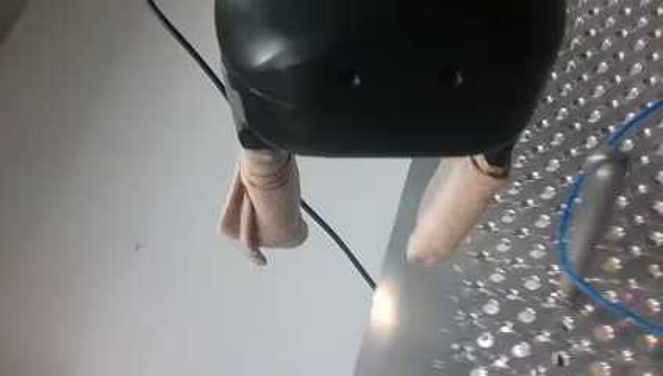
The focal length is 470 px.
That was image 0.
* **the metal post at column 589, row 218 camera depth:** 6.9 in.
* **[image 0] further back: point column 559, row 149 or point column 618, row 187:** Point column 559, row 149.
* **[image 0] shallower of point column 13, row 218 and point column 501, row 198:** Point column 501, row 198.
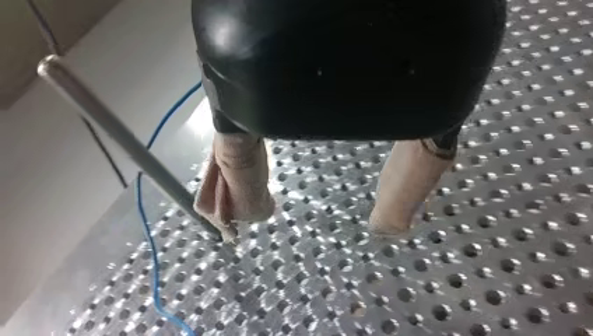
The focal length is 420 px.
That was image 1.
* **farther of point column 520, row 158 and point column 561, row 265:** Point column 520, row 158.
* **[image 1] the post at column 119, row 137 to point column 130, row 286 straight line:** 5.1 in.
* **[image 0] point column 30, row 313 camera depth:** 51.8 in.
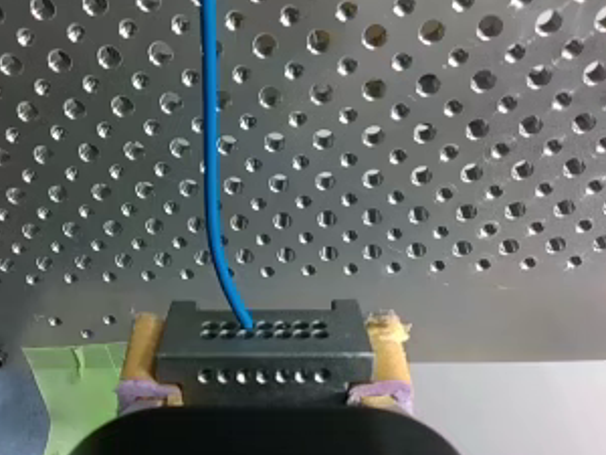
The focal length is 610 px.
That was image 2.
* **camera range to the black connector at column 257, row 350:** 4.2 in.
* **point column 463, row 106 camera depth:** 9.5 in.
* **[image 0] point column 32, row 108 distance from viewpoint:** 67.4 in.
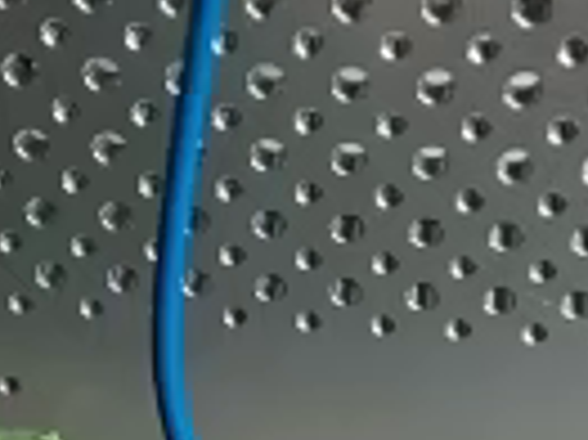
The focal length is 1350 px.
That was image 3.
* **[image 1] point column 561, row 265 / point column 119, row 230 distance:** 12.0 in.
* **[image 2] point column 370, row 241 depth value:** 11.1 in.
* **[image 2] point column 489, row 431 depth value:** 14.5 in.
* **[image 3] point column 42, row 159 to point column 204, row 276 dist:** 2.1 in.
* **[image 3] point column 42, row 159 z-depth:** 13.5 in.
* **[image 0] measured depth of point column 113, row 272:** 50.6 in.
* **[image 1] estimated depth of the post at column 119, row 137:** 8.7 in.
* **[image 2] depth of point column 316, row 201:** 10.5 in.
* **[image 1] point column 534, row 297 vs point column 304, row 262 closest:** Point column 534, row 297.
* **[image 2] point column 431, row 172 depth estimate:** 10.2 in.
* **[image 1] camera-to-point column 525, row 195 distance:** 9.7 in.
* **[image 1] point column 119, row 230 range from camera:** 13.4 in.
